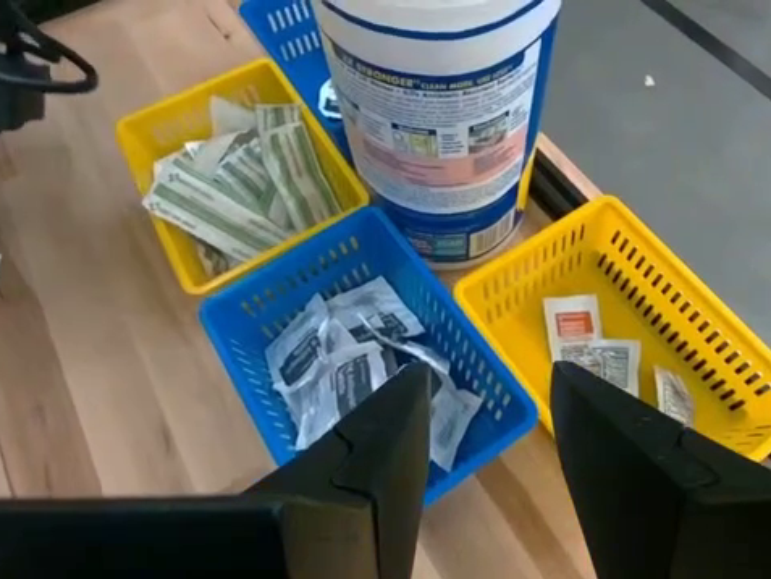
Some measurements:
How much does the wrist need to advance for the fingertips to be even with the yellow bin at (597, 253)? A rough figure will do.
The yellow bin at (597, 253) is 22 cm ahead.
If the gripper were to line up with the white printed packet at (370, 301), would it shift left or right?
That's left.
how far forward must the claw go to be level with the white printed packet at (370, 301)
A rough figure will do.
Still 21 cm.
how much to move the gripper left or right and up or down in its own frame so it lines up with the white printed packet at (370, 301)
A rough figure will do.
It's 6 cm left and 7 cm down in the gripper's frame.
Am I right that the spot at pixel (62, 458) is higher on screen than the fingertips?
No.
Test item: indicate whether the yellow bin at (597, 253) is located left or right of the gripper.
Hmm, right.
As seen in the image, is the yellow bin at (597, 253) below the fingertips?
No.
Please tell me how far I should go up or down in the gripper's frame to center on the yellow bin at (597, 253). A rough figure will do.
The up/down move of the end effector in its own frame that lines it up with the yellow bin at (597, 253) is 4 cm down.
